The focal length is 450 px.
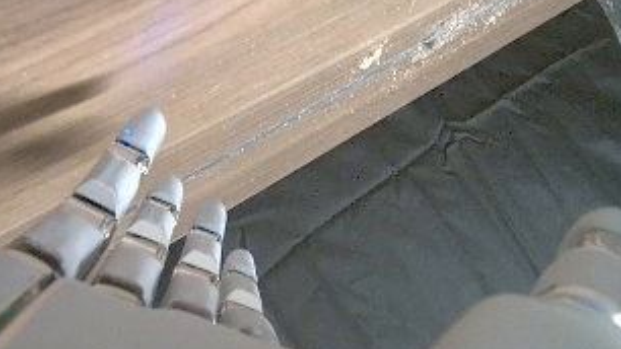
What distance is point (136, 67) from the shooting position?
0.603ft

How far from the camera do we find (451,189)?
2.503 ft

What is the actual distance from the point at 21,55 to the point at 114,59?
3.8cm

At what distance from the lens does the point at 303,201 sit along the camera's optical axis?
690mm

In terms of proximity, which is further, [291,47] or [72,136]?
[291,47]

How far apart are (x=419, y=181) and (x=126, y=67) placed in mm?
623

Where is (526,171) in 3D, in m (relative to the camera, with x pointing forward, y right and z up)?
(0.809, 0.348, 0.001)

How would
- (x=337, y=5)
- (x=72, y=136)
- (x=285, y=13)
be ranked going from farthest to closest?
(x=337, y=5) → (x=285, y=13) → (x=72, y=136)

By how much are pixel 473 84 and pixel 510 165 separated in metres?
0.14

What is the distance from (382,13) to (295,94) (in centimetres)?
8.1

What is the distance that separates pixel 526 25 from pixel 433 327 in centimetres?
47.1

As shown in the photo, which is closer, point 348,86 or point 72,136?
point 72,136

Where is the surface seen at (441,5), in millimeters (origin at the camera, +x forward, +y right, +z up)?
(386, 100, 123)

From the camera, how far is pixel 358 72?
0.41 meters

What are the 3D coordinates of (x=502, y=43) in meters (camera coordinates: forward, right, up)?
(0.829, 0.313, 0.200)

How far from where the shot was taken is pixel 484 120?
2.672ft

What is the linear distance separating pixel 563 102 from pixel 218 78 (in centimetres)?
79.0

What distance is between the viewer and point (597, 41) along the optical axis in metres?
0.92

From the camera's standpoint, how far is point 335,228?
69.3 cm

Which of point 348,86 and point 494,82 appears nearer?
point 348,86

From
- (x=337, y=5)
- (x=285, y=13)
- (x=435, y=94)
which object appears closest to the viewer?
(x=285, y=13)

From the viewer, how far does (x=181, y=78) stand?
8.43 inches

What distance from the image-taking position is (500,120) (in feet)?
2.70
